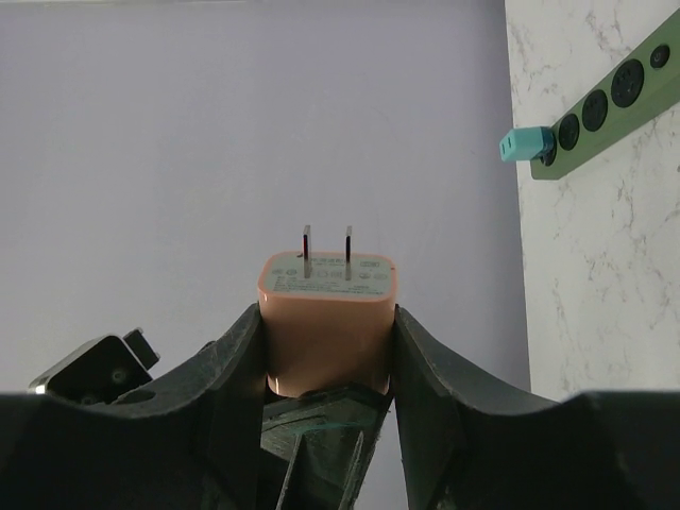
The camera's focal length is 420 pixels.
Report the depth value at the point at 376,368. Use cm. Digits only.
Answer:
12.9
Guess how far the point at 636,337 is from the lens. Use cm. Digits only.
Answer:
38.0
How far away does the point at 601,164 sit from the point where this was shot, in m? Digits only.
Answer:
0.421
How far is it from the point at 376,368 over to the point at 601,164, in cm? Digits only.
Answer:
41.0
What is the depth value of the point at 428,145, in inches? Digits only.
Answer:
26.8
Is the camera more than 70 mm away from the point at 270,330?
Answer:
Yes
